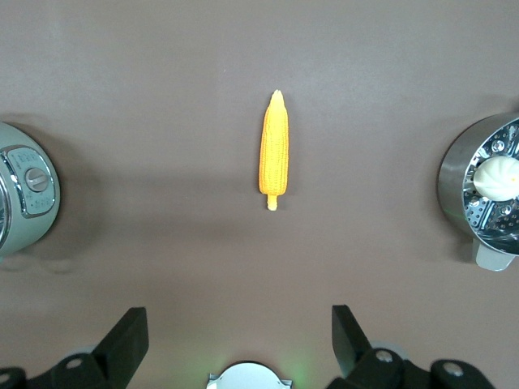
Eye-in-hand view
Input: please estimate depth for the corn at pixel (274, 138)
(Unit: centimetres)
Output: 53.0
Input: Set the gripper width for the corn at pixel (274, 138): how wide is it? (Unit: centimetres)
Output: 4.7
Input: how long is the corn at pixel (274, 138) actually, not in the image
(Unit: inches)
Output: 8.3
